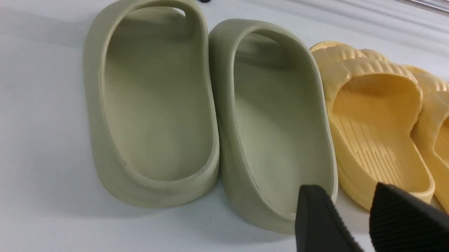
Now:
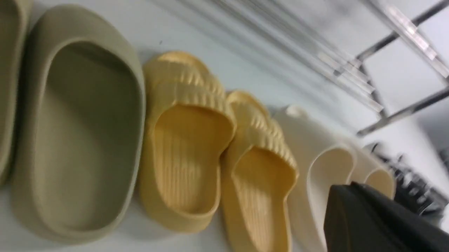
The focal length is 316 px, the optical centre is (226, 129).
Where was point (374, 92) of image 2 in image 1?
out of view
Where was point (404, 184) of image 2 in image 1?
out of view
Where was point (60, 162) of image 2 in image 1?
[257, 150]
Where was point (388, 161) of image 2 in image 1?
out of view
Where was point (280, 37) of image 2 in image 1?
[414, 21]
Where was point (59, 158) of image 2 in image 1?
[255, 146]
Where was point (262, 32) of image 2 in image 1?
[392, 19]
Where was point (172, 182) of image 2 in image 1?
[369, 164]
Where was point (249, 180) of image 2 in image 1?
out of view
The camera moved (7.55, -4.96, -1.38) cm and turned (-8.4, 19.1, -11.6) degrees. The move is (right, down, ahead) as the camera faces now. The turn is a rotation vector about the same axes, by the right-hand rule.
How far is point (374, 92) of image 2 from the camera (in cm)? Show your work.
Match in image 1: out of view, so can't triangulate
Estimated depth ≈ 76.9 cm
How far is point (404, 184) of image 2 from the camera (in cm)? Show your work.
Match in image 1: out of view, so can't triangulate
Estimated depth ≈ 57.2 cm
